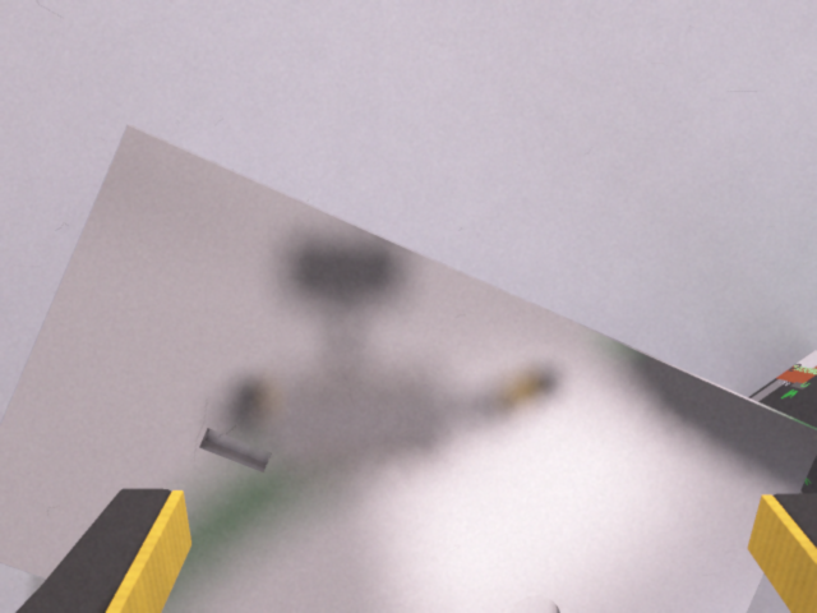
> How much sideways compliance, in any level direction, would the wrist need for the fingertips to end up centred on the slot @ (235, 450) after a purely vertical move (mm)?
45 millimetres
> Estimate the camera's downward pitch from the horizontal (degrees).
83 deg
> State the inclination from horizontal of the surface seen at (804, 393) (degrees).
90 deg
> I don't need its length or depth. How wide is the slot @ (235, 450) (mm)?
5 millimetres
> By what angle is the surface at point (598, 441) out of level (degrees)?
0 deg
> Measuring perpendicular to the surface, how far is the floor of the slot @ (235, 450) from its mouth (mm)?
6 millimetres
